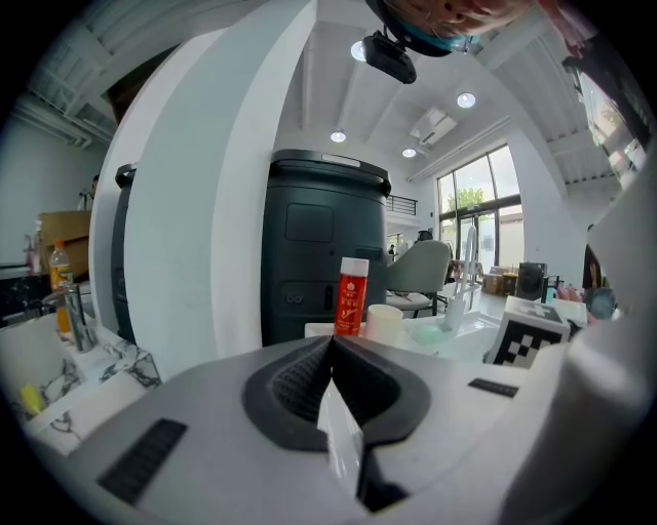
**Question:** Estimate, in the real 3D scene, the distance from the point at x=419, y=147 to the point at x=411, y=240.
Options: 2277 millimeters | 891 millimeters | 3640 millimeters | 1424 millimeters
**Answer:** 3640 millimeters

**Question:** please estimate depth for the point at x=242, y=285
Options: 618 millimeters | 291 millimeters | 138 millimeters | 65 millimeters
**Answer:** 291 millimeters

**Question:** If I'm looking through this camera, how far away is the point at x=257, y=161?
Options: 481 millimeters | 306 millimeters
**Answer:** 306 millimeters

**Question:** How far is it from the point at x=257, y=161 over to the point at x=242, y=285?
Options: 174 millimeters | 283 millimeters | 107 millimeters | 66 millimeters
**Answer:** 283 millimeters

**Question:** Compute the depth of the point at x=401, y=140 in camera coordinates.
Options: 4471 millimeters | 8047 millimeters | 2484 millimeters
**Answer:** 4471 millimeters

